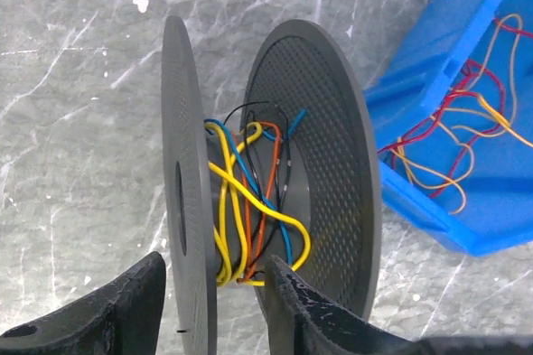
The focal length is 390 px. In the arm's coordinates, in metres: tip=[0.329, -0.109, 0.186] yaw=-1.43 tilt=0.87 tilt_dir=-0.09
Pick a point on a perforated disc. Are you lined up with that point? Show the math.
Perforated disc: pixel (302, 77)
Spot straight below the gripper: (168, 226)
Error right in the picture ≈ 0.051 m
Error up in the picture ≈ 0.085 m
Picture right, in the arm's axes = (cos(yaw), sin(yaw)) = (cos(-1.43), sin(-1.43)) = (0.140, -0.990)
Picture up, in the arm's axes = (-sin(yaw), cos(yaw)) = (0.990, 0.140)
Move = error right × picture right + error up × picture up = 0.051 × (0.140, -0.990) + 0.085 × (0.990, 0.140) = (0.091, -0.039) m
Goal = tip + move = (0.329, -0.109) + (0.091, -0.039) = (0.420, -0.148) m
Distance to move = √(0.091² + (-0.039)²) = 0.099 m
Lined up (within 0.02 m)? 0.099 ≥ 0.02, so no
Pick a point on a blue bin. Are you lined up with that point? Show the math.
Blue bin: pixel (528, 190)
Spot straight below the gripper: (168, 226)
Error right in the picture ≈ 0.276 m
Error up in the picture ≈ 0.032 m
Picture right, in the arm's axes = (cos(yaw), sin(yaw)) = (cos(-1.43), sin(-1.43)) = (0.140, -0.990)
Picture up, in the arm's axes = (-sin(yaw), cos(yaw)) = (0.990, 0.140)
Move = error right × picture right + error up × picture up = 0.276 × (0.140, -0.990) + 0.032 × (0.990, 0.140) = (0.070, -0.269) m
Goal = tip + move = (0.329, -0.109) + (0.070, -0.269) = (0.399, -0.378) m
Distance to move = √(0.070² + (-0.269)²) = 0.278 m
Lined up (within 0.02 m)? 0.278 ≥ 0.02, so no
